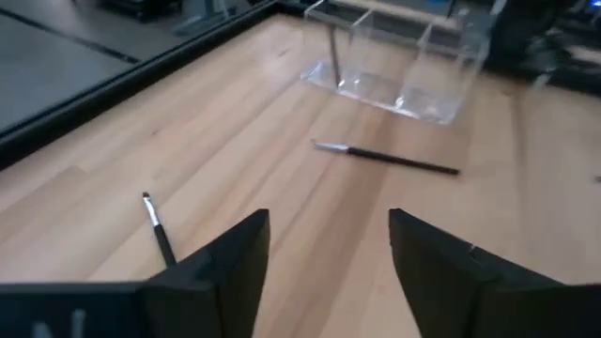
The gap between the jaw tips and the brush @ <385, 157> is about 19.0 centimeters.
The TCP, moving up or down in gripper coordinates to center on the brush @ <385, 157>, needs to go 2.9 centimeters down.
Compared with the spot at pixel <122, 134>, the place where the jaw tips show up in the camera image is lower.
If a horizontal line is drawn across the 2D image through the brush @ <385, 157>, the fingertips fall below it.
